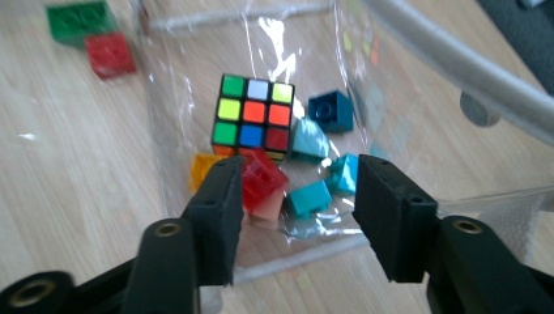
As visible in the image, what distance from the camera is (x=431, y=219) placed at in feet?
0.231

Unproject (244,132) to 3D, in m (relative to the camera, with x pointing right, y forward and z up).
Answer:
(-0.023, 0.205, 0.017)

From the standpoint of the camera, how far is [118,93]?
10.01 inches

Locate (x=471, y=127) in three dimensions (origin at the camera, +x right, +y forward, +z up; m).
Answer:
(0.209, 0.303, 0.032)

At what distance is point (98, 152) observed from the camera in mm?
241

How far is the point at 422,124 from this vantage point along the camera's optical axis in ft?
0.967

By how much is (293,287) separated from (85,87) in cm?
25.3

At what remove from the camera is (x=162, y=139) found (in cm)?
25.1

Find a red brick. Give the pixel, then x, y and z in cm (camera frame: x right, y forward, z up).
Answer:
(263, 186), at (-1.0, 20.7, -2.1)

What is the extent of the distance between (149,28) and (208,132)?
119 millimetres

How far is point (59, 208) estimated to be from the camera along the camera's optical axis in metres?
0.228

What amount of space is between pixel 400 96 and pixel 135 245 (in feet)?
0.948

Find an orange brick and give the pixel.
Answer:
(201, 169)

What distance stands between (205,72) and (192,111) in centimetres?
4.1

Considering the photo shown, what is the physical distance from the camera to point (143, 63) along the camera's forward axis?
263mm

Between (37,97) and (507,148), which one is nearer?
(37,97)

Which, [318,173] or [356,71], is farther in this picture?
[356,71]

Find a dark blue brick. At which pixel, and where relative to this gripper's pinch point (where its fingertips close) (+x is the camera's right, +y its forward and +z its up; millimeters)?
(331, 111), offset (41, 146, 48)

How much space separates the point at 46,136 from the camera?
0.237 m
